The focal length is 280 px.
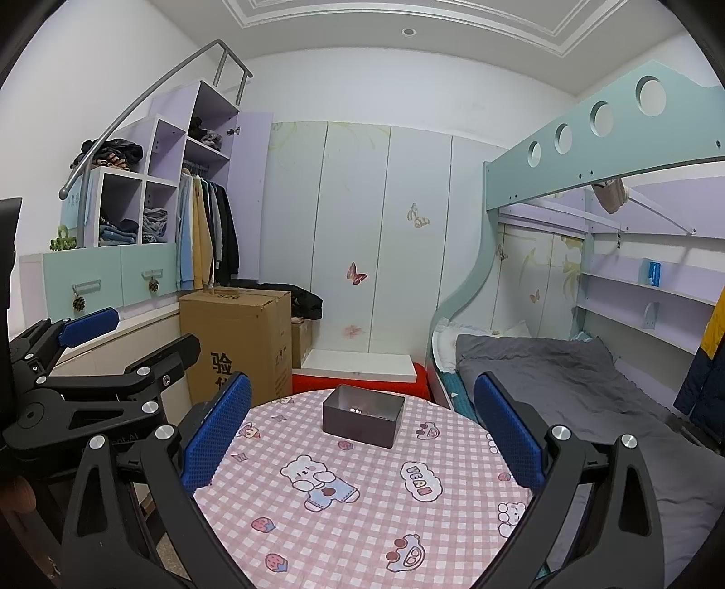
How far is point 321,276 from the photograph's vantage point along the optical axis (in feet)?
5.582

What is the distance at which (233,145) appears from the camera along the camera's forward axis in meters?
1.481

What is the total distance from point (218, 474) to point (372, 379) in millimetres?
1171

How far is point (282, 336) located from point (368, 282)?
26.95 inches

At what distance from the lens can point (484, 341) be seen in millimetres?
1444

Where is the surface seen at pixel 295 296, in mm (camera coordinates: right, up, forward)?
(-342, -5, 1437)

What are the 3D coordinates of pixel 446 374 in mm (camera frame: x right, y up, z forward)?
(450, -419, 1395)

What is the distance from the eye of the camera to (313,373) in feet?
4.821

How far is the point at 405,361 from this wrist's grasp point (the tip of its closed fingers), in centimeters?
158.2

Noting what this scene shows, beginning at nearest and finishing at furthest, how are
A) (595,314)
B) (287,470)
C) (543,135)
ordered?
1. (287,470)
2. (543,135)
3. (595,314)

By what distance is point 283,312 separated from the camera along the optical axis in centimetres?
120.8

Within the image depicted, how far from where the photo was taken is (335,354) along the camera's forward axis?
1707 mm

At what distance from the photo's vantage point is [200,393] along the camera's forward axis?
1.097m

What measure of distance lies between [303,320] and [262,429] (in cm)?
102.8

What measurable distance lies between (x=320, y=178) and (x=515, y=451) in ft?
5.695

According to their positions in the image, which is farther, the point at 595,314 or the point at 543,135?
the point at 595,314

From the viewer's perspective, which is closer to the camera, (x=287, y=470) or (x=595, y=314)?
(x=287, y=470)

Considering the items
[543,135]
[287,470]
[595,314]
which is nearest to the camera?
[287,470]

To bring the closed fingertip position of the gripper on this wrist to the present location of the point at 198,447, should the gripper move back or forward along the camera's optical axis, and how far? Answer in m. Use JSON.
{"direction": "back", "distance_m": 0.063}

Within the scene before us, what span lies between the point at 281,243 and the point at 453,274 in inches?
42.48

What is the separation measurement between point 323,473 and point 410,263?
1.413 metres

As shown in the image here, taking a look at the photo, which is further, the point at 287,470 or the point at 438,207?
the point at 438,207

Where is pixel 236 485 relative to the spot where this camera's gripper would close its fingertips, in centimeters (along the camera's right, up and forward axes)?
(-19.3, -25.5, 19.7)

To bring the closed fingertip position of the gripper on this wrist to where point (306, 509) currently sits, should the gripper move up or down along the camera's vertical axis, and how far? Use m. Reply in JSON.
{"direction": "down", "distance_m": 0.268}

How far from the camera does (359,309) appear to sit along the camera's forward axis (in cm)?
172.8

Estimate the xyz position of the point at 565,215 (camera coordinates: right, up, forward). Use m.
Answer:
(1.414, 0.552, 1.504)

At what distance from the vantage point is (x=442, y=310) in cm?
168.1
